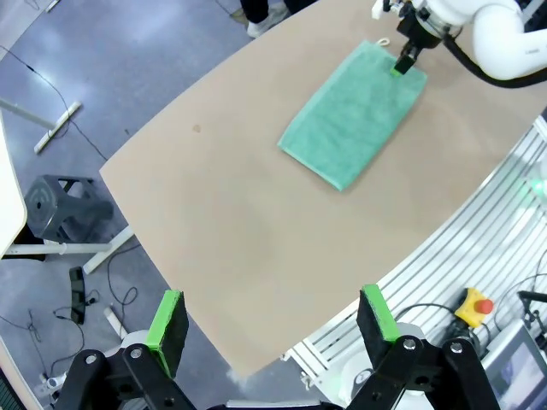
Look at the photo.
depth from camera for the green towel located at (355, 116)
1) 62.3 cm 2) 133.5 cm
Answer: 1
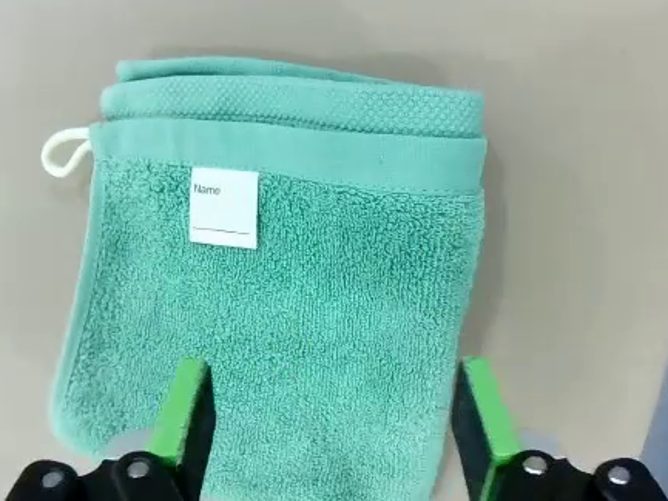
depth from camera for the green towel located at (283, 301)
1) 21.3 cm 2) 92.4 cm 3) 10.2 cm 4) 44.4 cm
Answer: 1
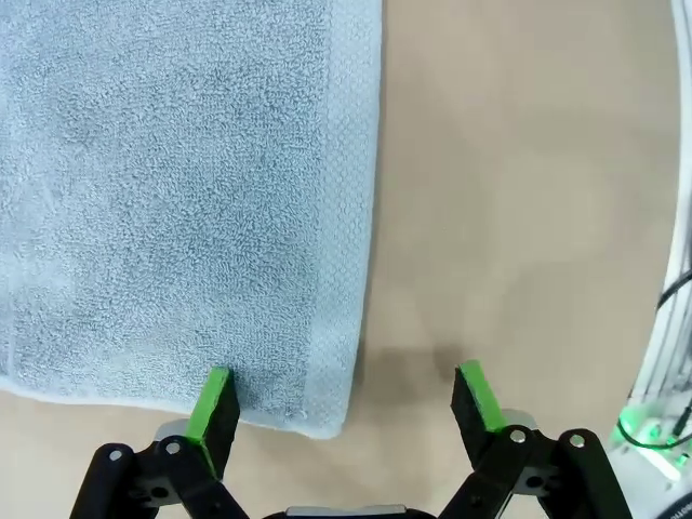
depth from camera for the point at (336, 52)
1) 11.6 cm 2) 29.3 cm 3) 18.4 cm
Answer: 1
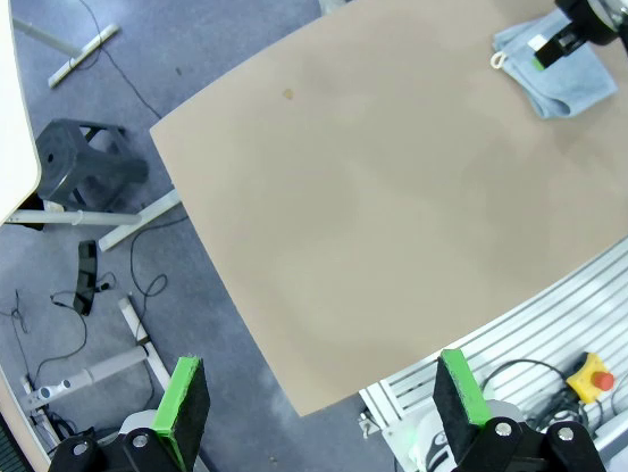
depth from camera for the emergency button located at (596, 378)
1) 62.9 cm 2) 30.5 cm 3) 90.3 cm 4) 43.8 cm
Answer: 1
